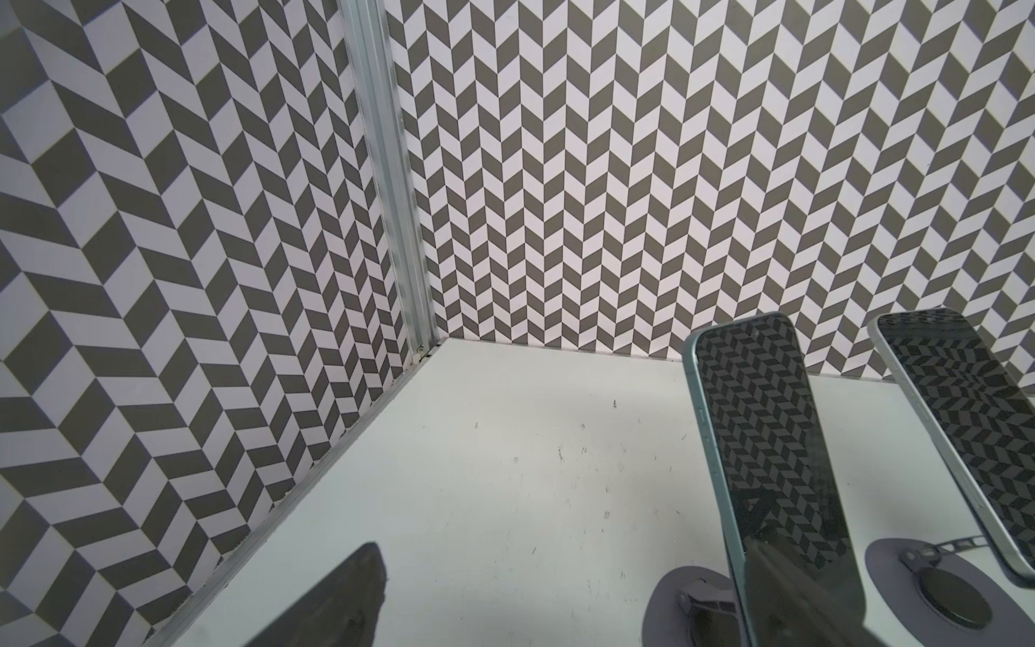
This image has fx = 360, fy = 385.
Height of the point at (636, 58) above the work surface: 30.4 cm
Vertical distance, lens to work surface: 24.4 cm
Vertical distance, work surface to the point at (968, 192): 20.0 cm
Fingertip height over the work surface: 15.3 cm
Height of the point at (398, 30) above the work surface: 32.9 cm
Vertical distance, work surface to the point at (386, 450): 0.0 cm
